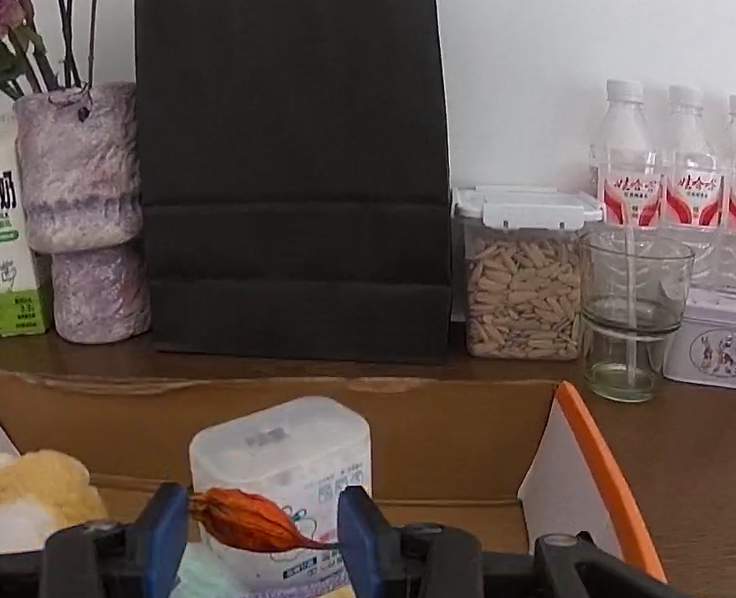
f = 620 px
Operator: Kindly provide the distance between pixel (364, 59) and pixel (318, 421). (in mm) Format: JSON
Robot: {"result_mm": 304}
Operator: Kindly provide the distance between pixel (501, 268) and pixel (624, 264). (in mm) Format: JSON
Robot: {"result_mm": 95}
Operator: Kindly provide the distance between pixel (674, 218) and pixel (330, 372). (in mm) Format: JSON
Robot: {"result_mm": 323}
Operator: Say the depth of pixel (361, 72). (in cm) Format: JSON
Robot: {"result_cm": 43.7}
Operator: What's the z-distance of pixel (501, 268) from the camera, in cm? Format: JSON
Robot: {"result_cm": 46.5}
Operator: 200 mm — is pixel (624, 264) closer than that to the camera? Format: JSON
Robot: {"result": false}
